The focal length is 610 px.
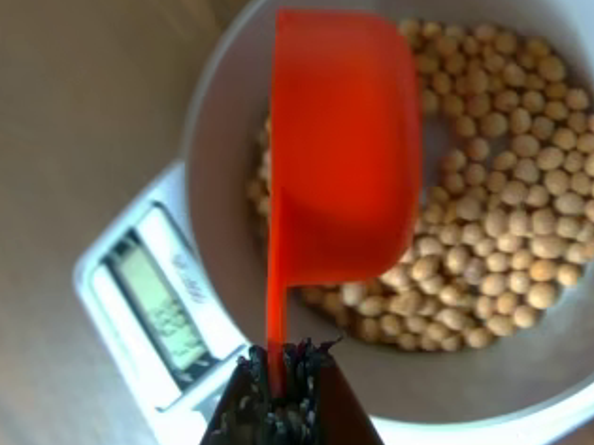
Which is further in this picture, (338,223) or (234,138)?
(234,138)

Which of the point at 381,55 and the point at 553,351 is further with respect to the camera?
the point at 553,351

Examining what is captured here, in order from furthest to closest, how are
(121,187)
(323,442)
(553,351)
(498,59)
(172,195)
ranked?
(121,187)
(172,195)
(498,59)
(553,351)
(323,442)

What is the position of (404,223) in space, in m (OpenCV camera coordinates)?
(0.020, 0.000, 0.118)

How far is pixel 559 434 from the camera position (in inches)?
7.40

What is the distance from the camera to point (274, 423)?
79 millimetres

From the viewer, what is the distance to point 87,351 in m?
0.281

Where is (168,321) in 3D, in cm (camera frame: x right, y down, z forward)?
(-5.1, 3.9, 24.4)

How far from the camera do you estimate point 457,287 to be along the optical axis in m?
0.173

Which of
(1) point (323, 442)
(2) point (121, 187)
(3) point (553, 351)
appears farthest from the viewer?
(2) point (121, 187)

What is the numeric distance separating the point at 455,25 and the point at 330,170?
8.8 centimetres

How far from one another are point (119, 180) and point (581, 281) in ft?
0.644

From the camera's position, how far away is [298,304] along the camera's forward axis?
179 millimetres

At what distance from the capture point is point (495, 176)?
17.2 centimetres

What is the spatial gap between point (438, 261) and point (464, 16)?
0.227 feet

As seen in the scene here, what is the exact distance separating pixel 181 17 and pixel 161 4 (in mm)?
14

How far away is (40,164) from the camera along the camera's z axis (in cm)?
29.6

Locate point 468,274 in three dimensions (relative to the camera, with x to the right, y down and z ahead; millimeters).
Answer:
(47, 14, 172)

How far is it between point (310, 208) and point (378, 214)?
0.043ft

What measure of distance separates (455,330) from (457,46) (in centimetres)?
8.0

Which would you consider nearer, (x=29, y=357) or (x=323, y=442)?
(x=323, y=442)

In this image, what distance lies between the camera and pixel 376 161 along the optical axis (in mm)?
114

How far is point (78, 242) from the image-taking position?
28.5 cm
